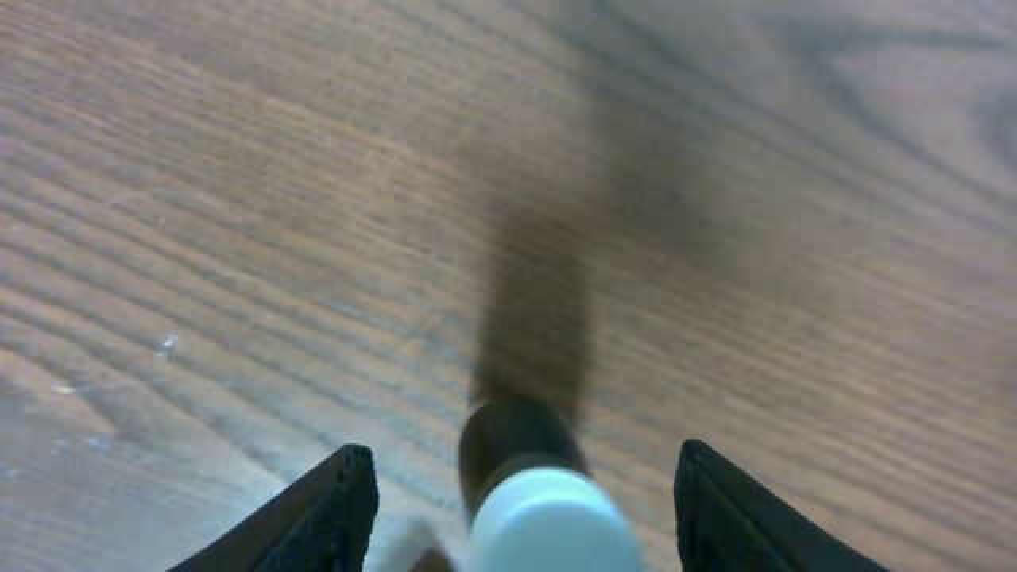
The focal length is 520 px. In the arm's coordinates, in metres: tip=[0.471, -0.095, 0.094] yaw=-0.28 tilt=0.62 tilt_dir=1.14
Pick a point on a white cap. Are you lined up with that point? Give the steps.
White cap: pixel (552, 526)
Spot straight below the gripper: (507, 469)
Error right in the picture ≈ 0.007 m
Error up in the picture ≈ -0.007 m
Picture right, in the arm's axes = (cos(yaw), sin(yaw)) = (cos(-0.28), sin(-0.28)) = (0.961, -0.276)
Picture up, in the arm's axes = (-sin(yaw), cos(yaw)) = (0.276, 0.961)
Move = error right · picture right + error up · picture up = 0.007 · (0.961, -0.276) + (-0.007) · (0.276, 0.961) = (0.005, -0.009) m
New position = tip + move = (0.471, -0.095) + (0.005, -0.009) = (0.476, -0.104) m
Length of the move = √(0.005² + (-0.009)²) = 0.010 m
Lined up (within 0.02 m)? 0.010 < 0.02, so yes
